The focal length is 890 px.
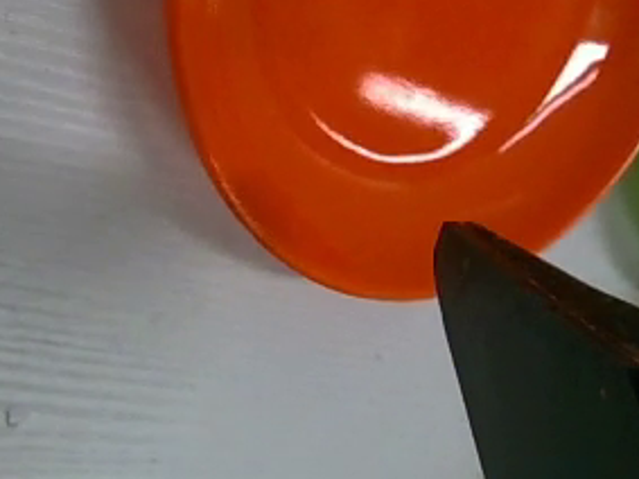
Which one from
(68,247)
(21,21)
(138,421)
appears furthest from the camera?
(138,421)

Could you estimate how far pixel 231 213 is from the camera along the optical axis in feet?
0.616

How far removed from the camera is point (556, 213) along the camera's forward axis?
0.757 ft

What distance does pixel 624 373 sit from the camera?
0.296 feet

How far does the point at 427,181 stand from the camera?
0.210 meters

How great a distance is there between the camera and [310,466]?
0.763 ft

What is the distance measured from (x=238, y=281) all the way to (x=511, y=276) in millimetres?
86

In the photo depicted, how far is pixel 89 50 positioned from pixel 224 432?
0.323 feet

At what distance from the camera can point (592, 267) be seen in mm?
270

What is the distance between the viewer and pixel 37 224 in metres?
0.162

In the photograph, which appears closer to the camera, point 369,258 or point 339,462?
point 369,258

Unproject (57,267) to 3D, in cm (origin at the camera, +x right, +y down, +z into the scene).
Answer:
(-5.1, 0.6, 16.8)

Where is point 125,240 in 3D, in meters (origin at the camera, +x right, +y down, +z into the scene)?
(-0.039, 0.000, 0.175)

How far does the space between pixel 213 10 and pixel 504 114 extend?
88mm

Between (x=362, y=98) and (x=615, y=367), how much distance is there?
10.9 centimetres

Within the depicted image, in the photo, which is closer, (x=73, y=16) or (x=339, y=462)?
(x=73, y=16)

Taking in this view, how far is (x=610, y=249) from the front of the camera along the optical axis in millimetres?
272

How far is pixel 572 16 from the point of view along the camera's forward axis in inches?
8.57

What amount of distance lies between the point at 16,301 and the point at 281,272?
0.061 meters

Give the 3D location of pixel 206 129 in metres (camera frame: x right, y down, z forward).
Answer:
(-0.021, -0.021, 0.163)

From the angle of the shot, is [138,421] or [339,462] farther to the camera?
[339,462]

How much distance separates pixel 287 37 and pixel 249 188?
3.1cm

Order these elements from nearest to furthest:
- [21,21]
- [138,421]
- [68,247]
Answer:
[21,21]
[68,247]
[138,421]
